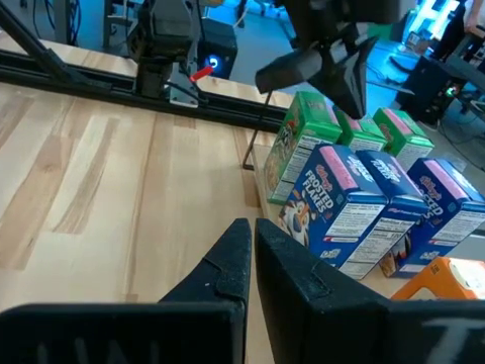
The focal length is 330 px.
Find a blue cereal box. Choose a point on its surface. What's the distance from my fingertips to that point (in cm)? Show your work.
Where the fingertips would meet: pixel (259, 235), depth ≈ 10.9 cm
Blue cereal box: pixel (462, 208), depth ≈ 29.5 cm
Ahead = object depth − fingertip depth = 29.5 − 10.9 = 18.6 cm
Right of the fingertips ≈ 20.2 cm
Down from the fingertips ≈ 0.9 cm
Straight-line distance = √(ahead² + right² + down²) = √(18.6² + 20.2² + 0.9²) = 27.5 cm
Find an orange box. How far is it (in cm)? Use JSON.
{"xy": [455, 278], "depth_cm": 22.0}
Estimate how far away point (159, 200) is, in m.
0.428
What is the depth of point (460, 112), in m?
3.663
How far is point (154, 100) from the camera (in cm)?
57.3
